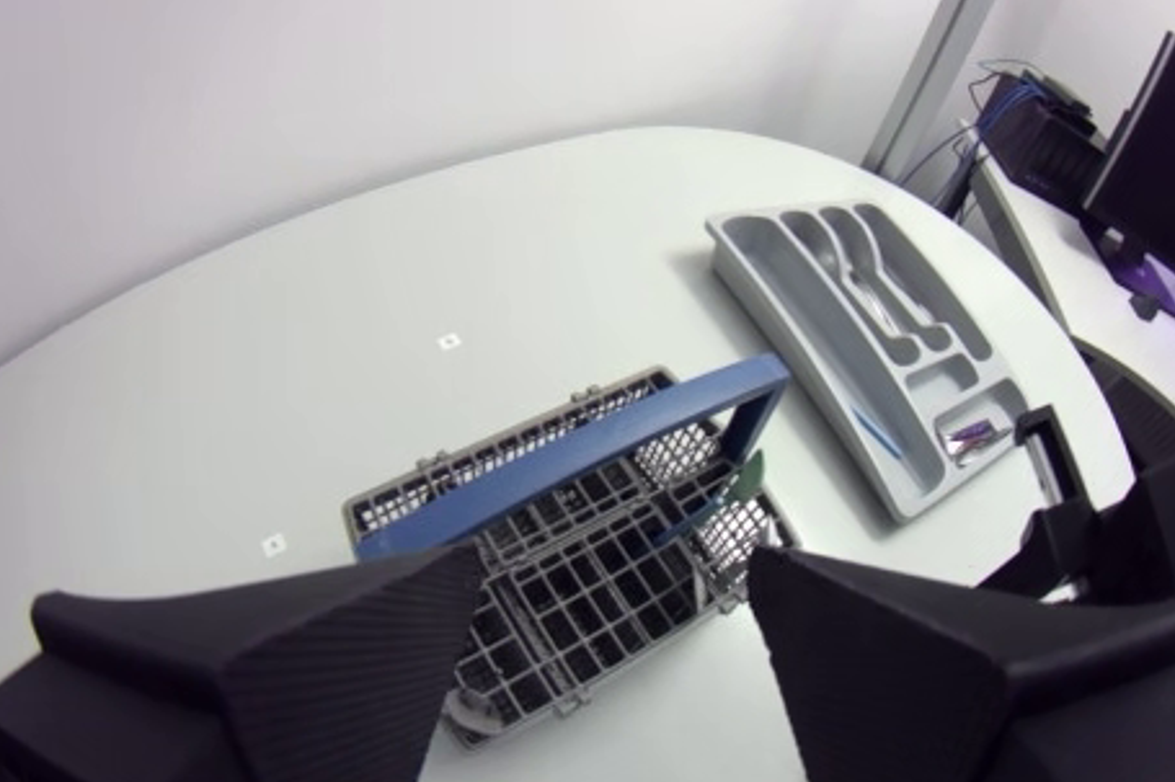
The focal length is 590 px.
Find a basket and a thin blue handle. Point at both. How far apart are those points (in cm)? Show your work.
Basket: pixel (538, 476), depth ≈ 20.9 cm
Thin blue handle: pixel (745, 385), depth ≈ 25.6 cm
Gap across the image ≈ 9.2 cm
Depth gap = 25.6 - 20.9 = 4.7 cm
Total distance = √(gap across the image² + depth gap²) = √(9.2² + 4.7²) = 10.3 cm
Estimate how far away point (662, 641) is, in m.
0.275
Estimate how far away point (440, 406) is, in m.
0.470
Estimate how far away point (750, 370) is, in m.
0.263
